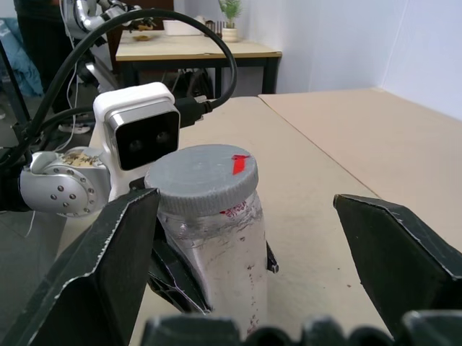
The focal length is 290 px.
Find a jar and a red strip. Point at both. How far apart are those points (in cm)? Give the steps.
Jar: at (211, 213), depth ≈ 11.6 cm
Red strip: at (240, 158), depth ≈ 13.5 cm
Difference across the image ≈ 2.6 cm
Depth difference = 13.5 − 11.6 = 1.9 cm
Straight-line distance = √(difference across the image² + depth difference²) = √(2.6² + 1.9²) = 3.2 cm
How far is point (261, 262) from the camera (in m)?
0.144
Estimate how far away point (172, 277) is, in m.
0.129
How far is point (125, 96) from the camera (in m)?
0.157
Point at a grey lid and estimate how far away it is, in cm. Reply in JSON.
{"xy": [196, 182], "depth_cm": 12.1}
